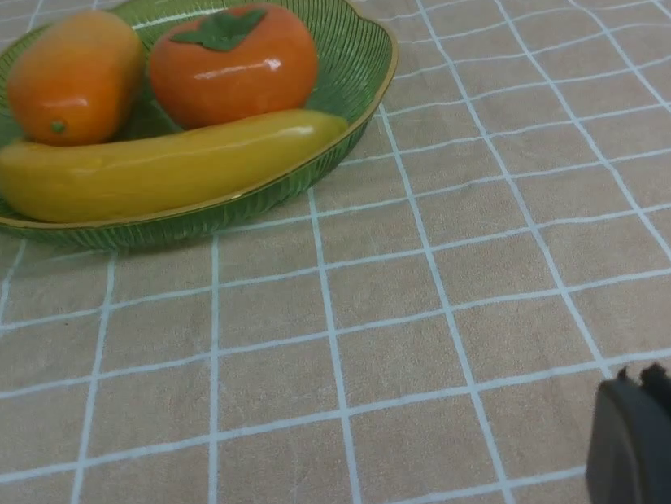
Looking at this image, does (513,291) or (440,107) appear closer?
(513,291)

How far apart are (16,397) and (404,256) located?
0.561ft

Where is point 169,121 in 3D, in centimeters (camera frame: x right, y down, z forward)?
(-9.8, -7.7, 43.9)

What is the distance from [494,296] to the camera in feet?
0.996

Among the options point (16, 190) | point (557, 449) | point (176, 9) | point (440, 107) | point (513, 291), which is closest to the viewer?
point (557, 449)

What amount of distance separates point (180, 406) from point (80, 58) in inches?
8.24

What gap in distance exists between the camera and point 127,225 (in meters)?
0.319

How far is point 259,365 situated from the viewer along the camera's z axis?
0.294 metres

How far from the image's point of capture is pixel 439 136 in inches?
15.63

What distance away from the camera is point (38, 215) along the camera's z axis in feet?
1.188

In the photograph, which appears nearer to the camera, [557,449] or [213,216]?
[557,449]

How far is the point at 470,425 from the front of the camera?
25.9cm

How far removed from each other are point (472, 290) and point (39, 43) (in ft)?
0.890

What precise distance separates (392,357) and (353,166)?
0.132 metres

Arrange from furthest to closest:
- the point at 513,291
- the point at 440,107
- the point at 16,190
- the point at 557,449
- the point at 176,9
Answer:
the point at 176,9 → the point at 440,107 → the point at 16,190 → the point at 513,291 → the point at 557,449

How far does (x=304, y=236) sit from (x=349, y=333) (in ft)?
0.223

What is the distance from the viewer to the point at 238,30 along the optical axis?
1.282 ft

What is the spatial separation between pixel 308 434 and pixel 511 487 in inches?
2.87

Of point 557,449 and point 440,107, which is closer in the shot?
point 557,449

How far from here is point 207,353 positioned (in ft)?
0.992

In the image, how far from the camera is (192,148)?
1.161 ft

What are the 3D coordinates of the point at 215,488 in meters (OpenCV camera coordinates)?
(-0.041, 0.082, 0.255)

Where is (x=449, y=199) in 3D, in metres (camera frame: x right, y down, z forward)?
(0.055, -0.026, 0.356)
